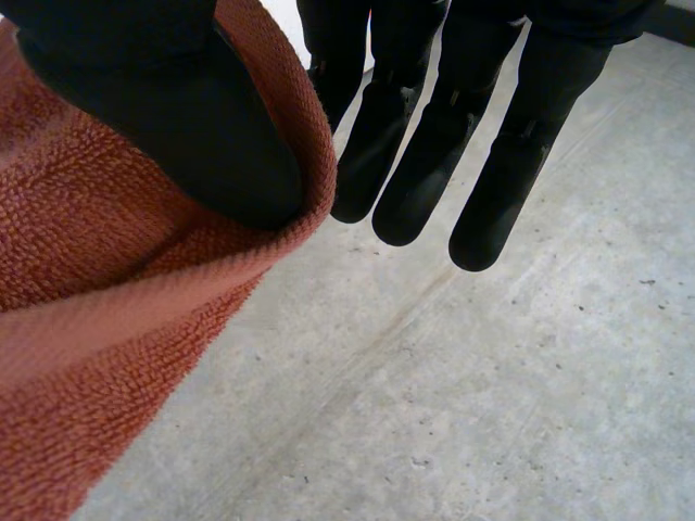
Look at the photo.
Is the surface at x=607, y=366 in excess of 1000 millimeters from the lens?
No
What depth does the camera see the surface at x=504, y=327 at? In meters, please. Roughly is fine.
0.75 meters
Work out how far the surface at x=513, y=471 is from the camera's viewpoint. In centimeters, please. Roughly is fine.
62 centimeters
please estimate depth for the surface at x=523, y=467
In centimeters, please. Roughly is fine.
63 centimeters
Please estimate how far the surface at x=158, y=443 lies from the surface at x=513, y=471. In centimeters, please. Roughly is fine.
57 centimeters
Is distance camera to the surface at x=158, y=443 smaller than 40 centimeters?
No
